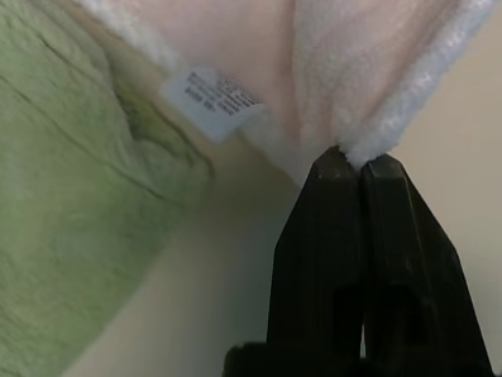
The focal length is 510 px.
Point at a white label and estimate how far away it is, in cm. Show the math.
Pixel: (209, 96)
Opposite edges: (182, 72), (240, 127)
Apparent size = √((240 - 182)² + (127 - 72)²) = 80 px
Real size ≈ 2.7 cm
Depth = focal length · real size / apparent size = 510 · 2.7 / 80 = 17.2 cm
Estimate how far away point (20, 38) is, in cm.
13.8
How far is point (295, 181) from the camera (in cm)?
16.6
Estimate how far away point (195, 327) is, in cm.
16.2
